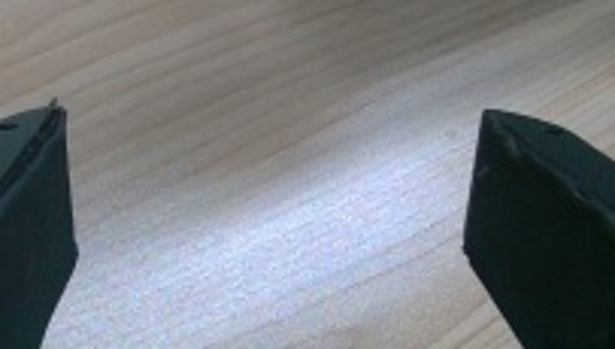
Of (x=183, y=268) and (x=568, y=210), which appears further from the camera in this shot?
(x=183, y=268)

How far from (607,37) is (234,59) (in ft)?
0.454

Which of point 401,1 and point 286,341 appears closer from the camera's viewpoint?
point 286,341

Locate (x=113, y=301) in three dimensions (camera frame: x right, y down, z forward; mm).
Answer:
(-47, 31, 157)

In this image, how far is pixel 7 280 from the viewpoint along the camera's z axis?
78 mm

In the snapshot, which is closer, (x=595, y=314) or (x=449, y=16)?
(x=595, y=314)

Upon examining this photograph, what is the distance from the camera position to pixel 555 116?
8.76 inches

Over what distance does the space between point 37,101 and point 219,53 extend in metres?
0.058

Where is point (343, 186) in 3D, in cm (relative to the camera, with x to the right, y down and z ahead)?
(1.0, 0.3, 19.0)

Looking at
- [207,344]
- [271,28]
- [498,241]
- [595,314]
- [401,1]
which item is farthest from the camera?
[401,1]

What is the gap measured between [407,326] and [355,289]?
0.016 m

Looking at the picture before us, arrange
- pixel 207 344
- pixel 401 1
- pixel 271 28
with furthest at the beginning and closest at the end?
pixel 401 1 → pixel 271 28 → pixel 207 344

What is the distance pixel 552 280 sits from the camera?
3.49 inches

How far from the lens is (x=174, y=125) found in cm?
18.7

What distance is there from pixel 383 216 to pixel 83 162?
0.276ft

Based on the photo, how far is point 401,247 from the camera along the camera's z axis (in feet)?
0.603

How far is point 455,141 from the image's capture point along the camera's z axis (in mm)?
208

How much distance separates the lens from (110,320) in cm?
15.4

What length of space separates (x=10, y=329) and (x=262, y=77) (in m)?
0.136

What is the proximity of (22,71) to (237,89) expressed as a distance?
6.4 centimetres

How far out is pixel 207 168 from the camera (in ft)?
0.598

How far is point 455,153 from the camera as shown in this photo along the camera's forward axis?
0.673 ft

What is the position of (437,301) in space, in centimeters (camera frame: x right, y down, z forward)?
(3.3, 3.3, 17.8)
